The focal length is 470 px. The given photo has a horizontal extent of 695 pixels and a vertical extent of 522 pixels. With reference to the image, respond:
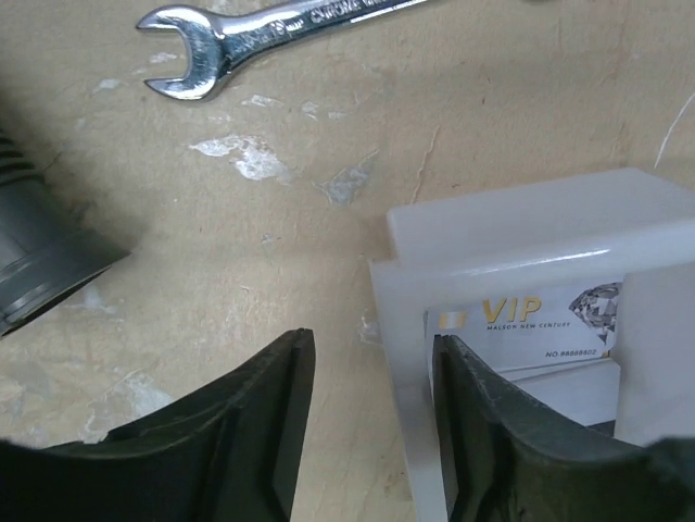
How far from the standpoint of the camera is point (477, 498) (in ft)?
0.265

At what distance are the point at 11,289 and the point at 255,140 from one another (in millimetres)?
97

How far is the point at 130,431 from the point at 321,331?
145 mm

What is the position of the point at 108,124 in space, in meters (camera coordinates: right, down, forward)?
(-0.092, -0.053, 0.191)

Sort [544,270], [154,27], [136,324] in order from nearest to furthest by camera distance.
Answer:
[544,270] < [154,27] < [136,324]

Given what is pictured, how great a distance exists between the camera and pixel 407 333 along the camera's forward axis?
118 mm

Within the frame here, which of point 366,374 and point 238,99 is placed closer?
point 238,99

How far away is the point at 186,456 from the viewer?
64 millimetres

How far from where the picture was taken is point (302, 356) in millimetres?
138

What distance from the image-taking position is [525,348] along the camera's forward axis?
19.3 cm

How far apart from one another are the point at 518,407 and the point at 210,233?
0.155 m

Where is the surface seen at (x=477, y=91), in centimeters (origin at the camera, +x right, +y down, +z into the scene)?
(5.4, -7.0, 18.9)

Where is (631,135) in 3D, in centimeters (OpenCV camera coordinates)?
(12.6, -5.6, 19.5)

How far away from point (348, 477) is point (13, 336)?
16.8cm

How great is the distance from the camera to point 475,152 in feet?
0.644

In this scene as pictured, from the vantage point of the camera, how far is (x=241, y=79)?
0.613ft

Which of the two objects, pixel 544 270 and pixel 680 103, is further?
pixel 680 103

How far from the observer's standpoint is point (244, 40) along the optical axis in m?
0.179

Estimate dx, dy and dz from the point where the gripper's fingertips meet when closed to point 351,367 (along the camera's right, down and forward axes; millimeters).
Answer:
(-6, 26, 77)

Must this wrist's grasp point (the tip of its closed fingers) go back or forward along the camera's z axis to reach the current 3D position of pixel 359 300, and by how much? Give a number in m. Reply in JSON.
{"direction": "forward", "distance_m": 0.067}

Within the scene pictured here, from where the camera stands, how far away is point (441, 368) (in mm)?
127

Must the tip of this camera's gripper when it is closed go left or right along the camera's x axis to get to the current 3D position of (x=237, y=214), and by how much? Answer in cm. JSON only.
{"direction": "left", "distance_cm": 5.4}

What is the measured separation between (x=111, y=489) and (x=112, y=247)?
0.151 m

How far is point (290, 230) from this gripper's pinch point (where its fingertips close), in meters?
0.076

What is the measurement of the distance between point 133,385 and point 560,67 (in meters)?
0.235

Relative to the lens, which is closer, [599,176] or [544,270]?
[544,270]

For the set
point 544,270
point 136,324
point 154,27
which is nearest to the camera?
point 544,270
